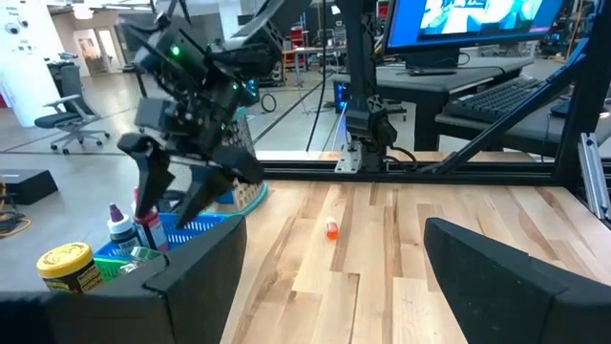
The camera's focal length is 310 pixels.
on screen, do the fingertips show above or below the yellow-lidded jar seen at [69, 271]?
above
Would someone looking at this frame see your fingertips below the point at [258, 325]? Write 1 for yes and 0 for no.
0
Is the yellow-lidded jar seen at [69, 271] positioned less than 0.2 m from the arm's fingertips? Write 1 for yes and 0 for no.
0
